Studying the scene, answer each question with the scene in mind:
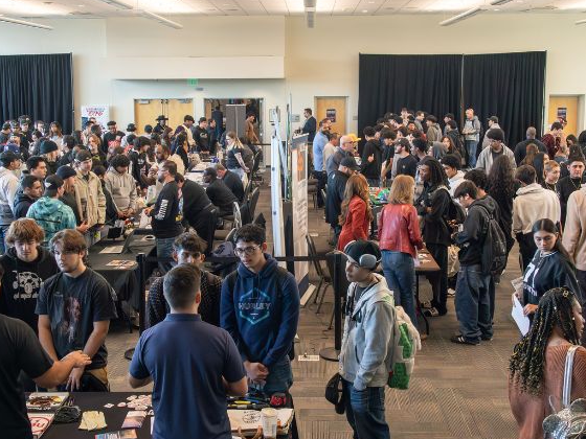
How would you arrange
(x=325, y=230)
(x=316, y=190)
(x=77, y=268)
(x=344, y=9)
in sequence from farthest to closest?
(x=344, y=9)
(x=316, y=190)
(x=325, y=230)
(x=77, y=268)

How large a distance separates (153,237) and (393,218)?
9.27 ft

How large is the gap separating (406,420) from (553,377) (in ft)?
6.53

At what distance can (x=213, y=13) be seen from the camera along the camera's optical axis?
52.9 ft

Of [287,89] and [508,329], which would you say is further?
[287,89]

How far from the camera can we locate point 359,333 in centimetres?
350

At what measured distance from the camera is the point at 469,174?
6.32 meters

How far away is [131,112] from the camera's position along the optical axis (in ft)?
58.6

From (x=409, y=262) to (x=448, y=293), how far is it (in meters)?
1.95

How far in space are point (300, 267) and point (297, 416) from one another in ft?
7.48

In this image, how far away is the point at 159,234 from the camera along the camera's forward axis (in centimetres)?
657

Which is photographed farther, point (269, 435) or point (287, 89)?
point (287, 89)

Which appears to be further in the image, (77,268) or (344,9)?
(344,9)

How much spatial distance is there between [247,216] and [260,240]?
15.9 feet

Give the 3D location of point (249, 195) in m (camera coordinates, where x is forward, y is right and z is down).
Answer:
(10.34, -0.61, -0.33)

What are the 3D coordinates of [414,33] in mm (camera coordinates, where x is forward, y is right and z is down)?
(17776, 2927, -4468)

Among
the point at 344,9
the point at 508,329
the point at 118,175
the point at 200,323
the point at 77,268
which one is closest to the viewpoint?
the point at 200,323

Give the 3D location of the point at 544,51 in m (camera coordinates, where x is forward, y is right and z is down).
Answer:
(17.60, 5.97, -3.99)

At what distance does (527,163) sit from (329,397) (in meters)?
5.77

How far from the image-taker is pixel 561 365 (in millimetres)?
2887

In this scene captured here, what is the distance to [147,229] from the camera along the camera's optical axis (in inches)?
301

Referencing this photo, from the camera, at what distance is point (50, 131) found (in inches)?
529

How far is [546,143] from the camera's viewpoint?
11332mm
